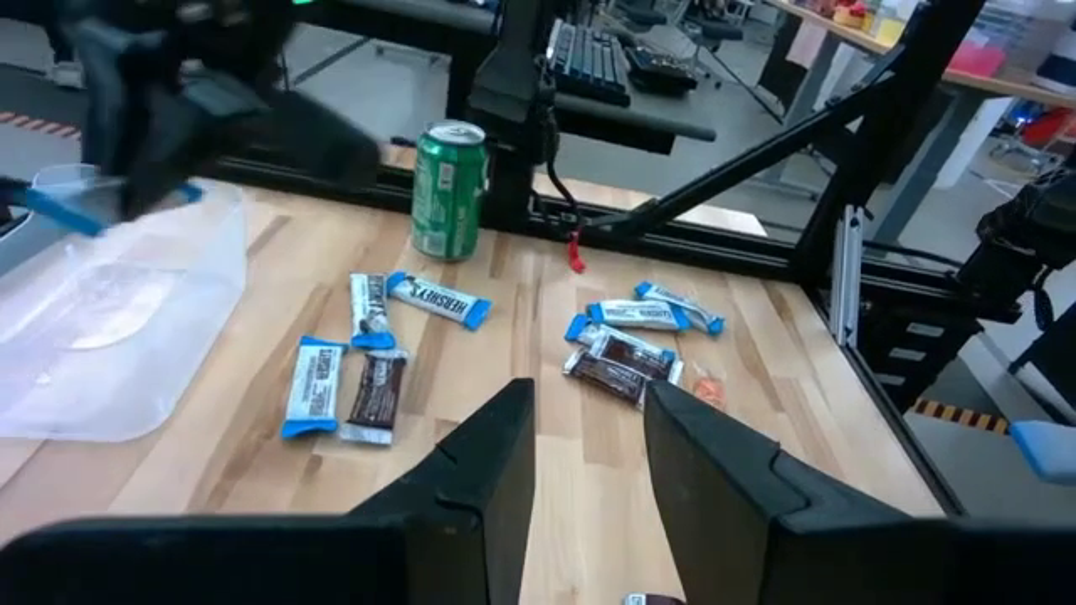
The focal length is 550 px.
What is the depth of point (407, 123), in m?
2.96
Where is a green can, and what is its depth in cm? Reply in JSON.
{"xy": [449, 165], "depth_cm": 47.0}
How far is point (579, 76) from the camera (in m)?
0.84
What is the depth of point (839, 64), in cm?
300.3
